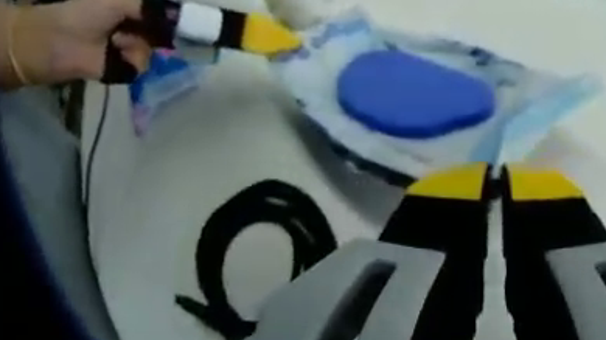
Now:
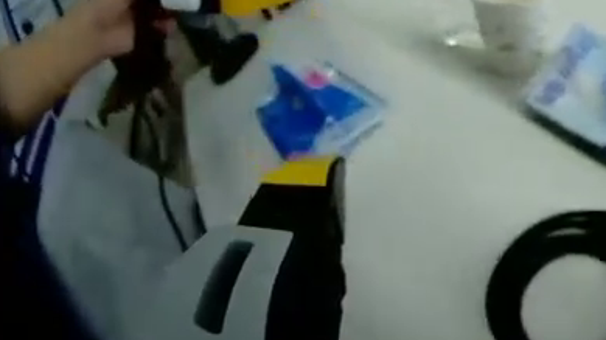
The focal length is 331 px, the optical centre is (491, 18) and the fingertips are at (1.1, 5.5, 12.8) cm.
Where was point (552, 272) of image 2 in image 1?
[248, 235]
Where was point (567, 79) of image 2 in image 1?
[313, 56]
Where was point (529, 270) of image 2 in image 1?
[231, 233]
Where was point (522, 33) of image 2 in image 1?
[292, 11]
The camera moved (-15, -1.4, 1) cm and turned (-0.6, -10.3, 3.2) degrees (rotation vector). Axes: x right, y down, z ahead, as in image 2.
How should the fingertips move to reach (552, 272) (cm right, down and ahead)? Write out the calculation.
Match in image 1: (248, 235)
Lens distortion: too large to triangulate
Estimated depth ≈ 14.7 cm
Right of the camera ≈ 3.5 cm
Down from the camera ≈ 14.7 cm
Offset = (right, down, depth) − fingertips = (3.5, 14.7, 14.7) − (1.1, 5.5, 12.8) = (2.4, 9.2, 1.9) cm
Would closing now pinch that exact spot? no
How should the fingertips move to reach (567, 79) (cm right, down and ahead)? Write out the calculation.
Match in image 1: (313, 56)
Lens distortion: too large to triangulate
Estimated depth ≈ 25.9 cm
Right of the camera ≈ 6.2 cm
Down from the camera ≈ 5.0 cm
Offset = (right, down, depth) − fingertips = (6.2, 5.0, 25.9) − (1.1, 5.5, 12.8) = (5.1, -0.5, 13.1) cm
Would closing now pinch that exact spot? no
